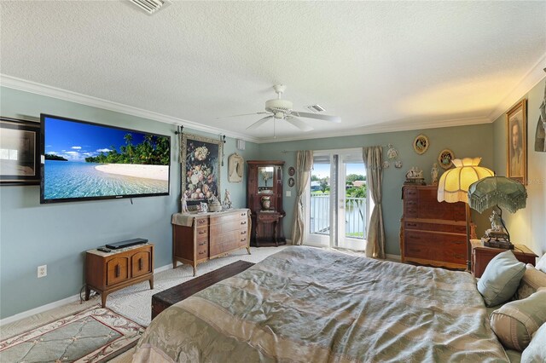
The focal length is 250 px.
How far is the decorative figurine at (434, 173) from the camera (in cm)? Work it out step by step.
Edges: (434, 163), (434, 184)
True span ~ 36.3 cm
Span in pixels = 184 - 163 = 21 px
Depth = focal length * true span / span in pixels = 250 * 36.3 / 21 = 432.1 cm
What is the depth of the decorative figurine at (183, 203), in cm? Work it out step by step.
Edges: (184, 191), (185, 213)
True span ~ 37.9 cm
Span in pixels = sqrt((185 - 184)**2 + (213 - 191)**2) = 22 px
Depth = focal length * true span / span in pixels = 250 * 37.9 / 22 = 430.7 cm
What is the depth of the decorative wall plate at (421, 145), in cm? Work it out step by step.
Edges: (421, 134), (421, 154)
True span ~ 37.8 cm
Span in pixels = 154 - 134 = 20 px
Depth = focal length * true span / span in pixels = 250 * 37.8 / 20 = 472.5 cm
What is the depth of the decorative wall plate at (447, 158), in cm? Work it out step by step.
Edges: (446, 148), (446, 169)
True span ~ 36.4 cm
Span in pixels = 169 - 148 = 21 px
Depth = focal length * true span / span in pixels = 250 * 36.4 / 21 = 433.3 cm
